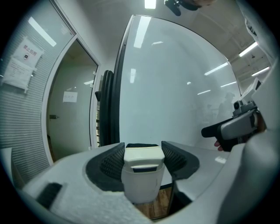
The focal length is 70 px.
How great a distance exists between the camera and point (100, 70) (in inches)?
51.40

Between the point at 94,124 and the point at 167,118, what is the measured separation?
1.550 meters

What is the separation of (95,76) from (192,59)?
5.817 ft

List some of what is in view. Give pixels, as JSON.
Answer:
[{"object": "cream eraser", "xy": [141, 175]}]

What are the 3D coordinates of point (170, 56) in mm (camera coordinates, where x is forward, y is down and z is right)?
(163, -175, 93)

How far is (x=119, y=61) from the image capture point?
0.141 meters

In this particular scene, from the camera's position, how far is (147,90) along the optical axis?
0.479 ft

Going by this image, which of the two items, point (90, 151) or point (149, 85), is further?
point (149, 85)

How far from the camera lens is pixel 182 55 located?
171 millimetres

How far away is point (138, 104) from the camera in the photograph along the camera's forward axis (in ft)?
0.464

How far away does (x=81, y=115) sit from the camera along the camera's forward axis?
1014 millimetres

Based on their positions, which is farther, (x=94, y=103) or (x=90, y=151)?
(x=94, y=103)

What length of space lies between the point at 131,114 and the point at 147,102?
4.4cm

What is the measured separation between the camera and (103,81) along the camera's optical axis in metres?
0.124

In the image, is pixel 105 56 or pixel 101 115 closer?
pixel 101 115

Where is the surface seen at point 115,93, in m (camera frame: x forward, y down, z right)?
(0.134, -0.039, -0.054)

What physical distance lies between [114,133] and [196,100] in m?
0.232

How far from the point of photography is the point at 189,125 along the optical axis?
15.3 cm
